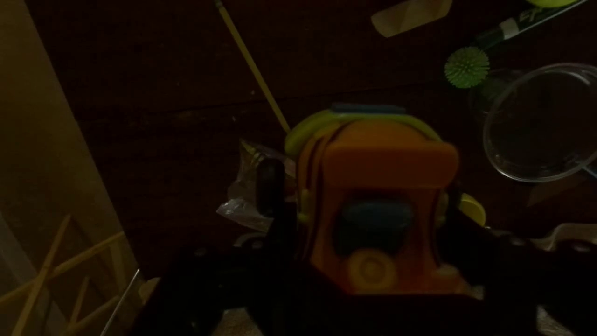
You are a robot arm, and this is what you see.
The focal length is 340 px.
Is the toy located at (377, 164) in front of the spiky green ball located at (467, 67), as seen from the camera?
Answer:
yes
Is the spot at pixel (215, 34) or the spot at pixel (538, 119) the nearer one?
Answer:
the spot at pixel (538, 119)
What's the depth of the spot at pixel (79, 122) in this frame? Report lengths in cm. Round it.
Answer:
43 cm
Quick sanity check: the spot at pixel (65, 73) more than 20 cm out from the camera?
Answer:
yes
If you measured straight from the spiky green ball located at (467, 67) to the toy located at (377, 164) with a ruler, what would you get? Report lengths in cm. Round it.
Answer:
26 cm
What distance separates the spot at pixel (156, 92) from the camera? Report lengths in cm. Round it.
Answer:
40 cm
What's the as-the-crow-flies distance from the spot at pixel (63, 158) to the spot at pixel (538, 119)? Report lengths in cm. Round it.
Answer:
154 cm
How far off is the spot at pixel (215, 34) from the spot at pixel (100, 75)? Report lengths in cm. Round it.
Answer:
15 cm
